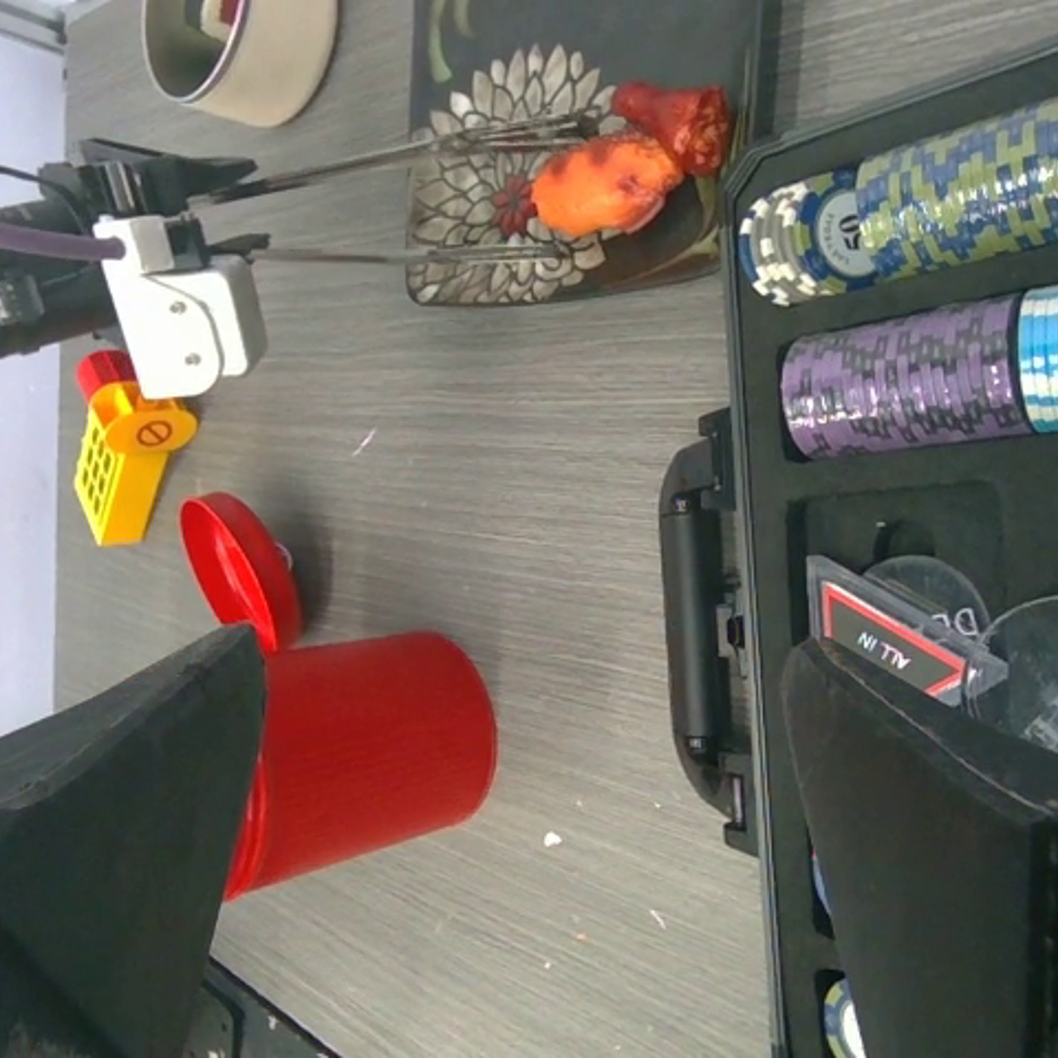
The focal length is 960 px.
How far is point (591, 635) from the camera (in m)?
0.439
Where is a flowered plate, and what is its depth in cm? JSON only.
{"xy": [521, 60], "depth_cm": 44.5}
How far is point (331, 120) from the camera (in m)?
0.558
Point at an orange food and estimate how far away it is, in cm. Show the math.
Position in the image: (607, 181)
Edge pixels: (539, 212), (678, 162)
Size in pixels = sqrt((678 - 539)**2 + (212 - 162)**2) = 148 px
Physical size ~ 6.4 cm
Depth = focal length * physical size / size in pixels = 960 * 6.4 / 148 = 41.5 cm
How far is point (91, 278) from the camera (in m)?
0.385
